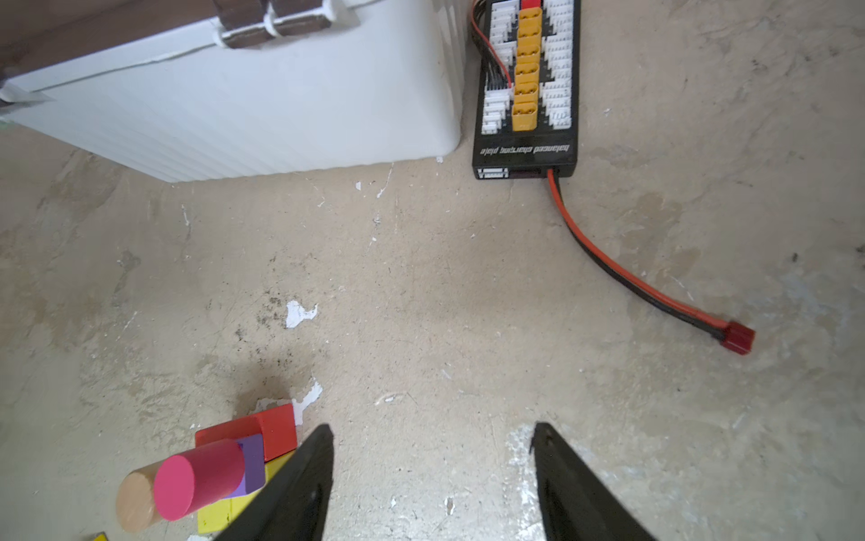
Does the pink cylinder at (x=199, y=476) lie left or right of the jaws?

Left.

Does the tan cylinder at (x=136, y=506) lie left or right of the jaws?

Left.

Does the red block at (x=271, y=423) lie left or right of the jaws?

Left.

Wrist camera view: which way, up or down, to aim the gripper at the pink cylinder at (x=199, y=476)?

Down.

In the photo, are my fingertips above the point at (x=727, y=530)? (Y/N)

Y.

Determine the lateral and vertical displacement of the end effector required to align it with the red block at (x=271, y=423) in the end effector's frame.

109 mm left / 97 mm down.

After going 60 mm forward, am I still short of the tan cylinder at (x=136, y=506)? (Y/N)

N.

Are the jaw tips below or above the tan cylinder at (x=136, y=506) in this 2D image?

Above.

